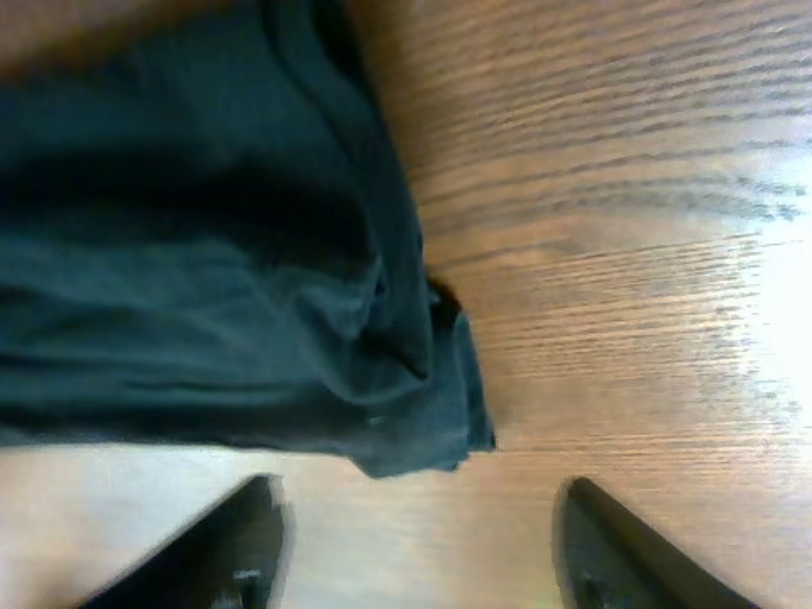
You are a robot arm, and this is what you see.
Question: Estimate the distance from the camera to the dark fabric @ column 156, row 285.
Answer: 14.9 cm

Question: What lateral offset do the fingertips have to make up to be aligned with the dark fabric @ column 156, row 285?
Answer: 7.2 cm to the left

